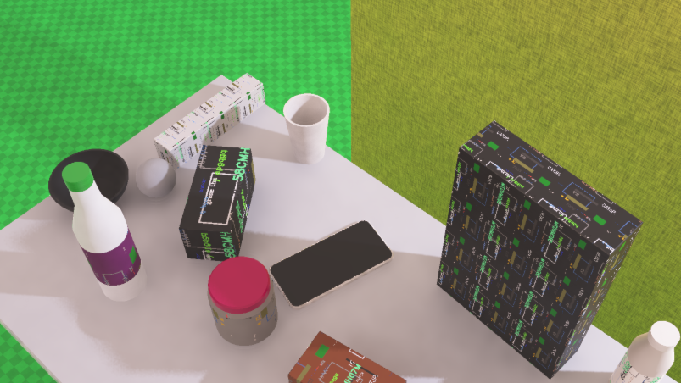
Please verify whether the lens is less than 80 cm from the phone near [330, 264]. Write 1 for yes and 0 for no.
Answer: 0
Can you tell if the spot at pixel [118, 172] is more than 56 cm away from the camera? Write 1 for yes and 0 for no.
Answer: 1
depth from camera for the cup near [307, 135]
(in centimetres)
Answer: 110.0 cm
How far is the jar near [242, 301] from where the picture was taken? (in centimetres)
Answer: 90.9 cm
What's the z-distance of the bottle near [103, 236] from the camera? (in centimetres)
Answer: 91.1 cm
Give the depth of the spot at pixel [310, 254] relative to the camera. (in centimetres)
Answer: 105.2 cm
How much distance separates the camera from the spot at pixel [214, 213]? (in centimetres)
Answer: 101.8 cm
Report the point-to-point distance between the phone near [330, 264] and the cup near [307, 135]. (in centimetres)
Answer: 19.0 cm
